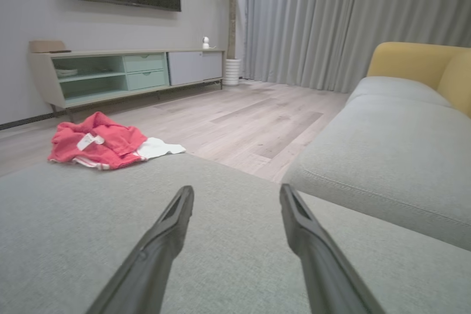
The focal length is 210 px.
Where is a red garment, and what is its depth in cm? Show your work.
Pixel: (123, 138)
Endpoints: (55, 133), (140, 144)
Span in pixels = sqrt((140 - 55)^2 + (144 - 133)^2) = 86 px
True span ≈ 17.5 cm
Depth = focal length * true span / span in pixels = 210 * 17.5 / 86 = 42.7 cm
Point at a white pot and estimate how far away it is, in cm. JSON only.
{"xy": [230, 81], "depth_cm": 317.8}
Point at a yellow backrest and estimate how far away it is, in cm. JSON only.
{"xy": [469, 82], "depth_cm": 117.6}
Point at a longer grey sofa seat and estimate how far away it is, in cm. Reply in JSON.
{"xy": [52, 223], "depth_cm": 27.1}
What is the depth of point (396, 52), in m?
2.04
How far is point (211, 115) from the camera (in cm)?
195.2
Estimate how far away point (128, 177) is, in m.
0.37
